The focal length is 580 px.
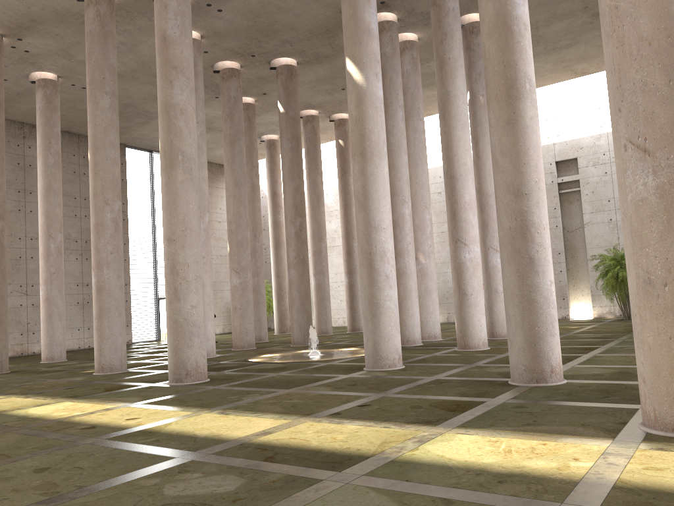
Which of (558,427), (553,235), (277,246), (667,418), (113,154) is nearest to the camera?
(667,418)

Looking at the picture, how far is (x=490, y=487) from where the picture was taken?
4416 millimetres

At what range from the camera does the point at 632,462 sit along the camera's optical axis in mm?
4826

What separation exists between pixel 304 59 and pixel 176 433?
683 inches

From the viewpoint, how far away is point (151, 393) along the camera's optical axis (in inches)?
431

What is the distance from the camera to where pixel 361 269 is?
41.1ft

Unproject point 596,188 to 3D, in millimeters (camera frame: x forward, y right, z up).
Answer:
(26276, 11689, 2918)

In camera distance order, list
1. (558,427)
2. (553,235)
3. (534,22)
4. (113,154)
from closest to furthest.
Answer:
(558,427) < (113,154) < (534,22) < (553,235)

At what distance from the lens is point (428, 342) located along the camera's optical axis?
1850 centimetres

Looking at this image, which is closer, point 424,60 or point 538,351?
point 538,351

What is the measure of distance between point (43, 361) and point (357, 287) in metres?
13.5

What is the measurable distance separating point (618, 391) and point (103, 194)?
13.0 metres

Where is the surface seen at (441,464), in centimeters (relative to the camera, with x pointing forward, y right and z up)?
(512, 92, -185)

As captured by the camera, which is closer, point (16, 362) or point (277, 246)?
point (16, 362)

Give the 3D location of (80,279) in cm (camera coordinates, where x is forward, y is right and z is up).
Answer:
(2809, -1234, -128)

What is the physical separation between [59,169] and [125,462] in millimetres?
18241

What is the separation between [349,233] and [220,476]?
22864 millimetres

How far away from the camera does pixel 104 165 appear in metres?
15.5

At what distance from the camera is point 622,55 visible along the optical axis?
19.5ft

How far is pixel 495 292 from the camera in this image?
18339mm

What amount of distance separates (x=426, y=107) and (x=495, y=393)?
70.7 feet

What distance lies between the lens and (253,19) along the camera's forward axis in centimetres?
1843

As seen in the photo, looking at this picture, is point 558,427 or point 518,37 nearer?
point 558,427
